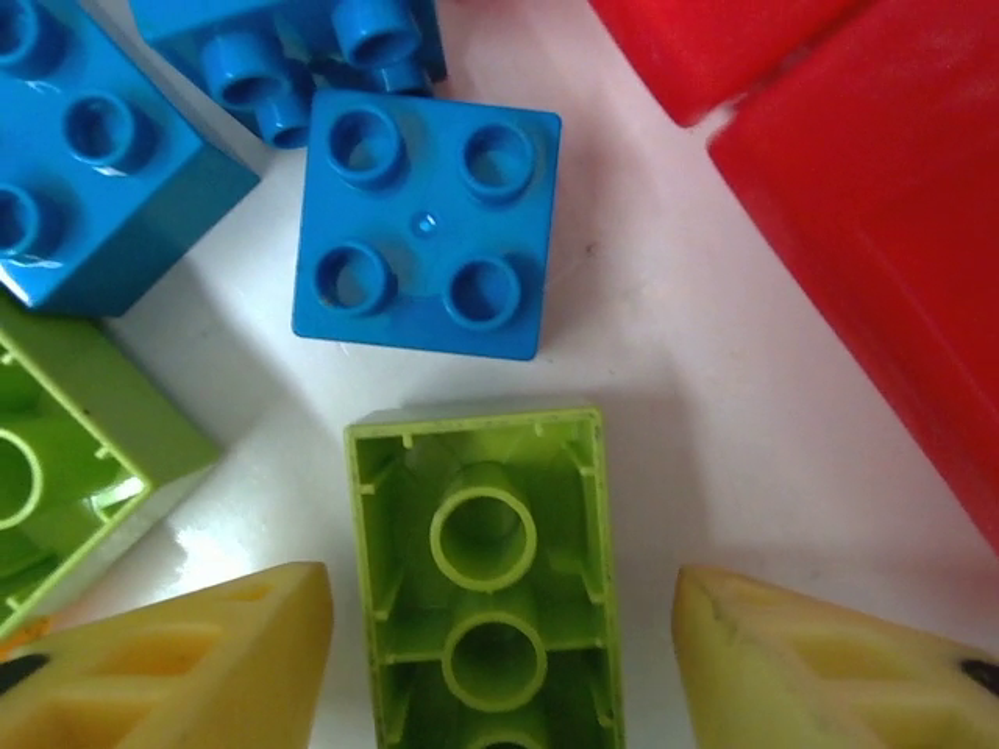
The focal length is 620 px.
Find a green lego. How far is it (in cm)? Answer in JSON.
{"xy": [484, 529], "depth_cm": 9.3}
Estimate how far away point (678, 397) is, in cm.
9.9
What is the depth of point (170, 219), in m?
0.085
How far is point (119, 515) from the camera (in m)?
0.076
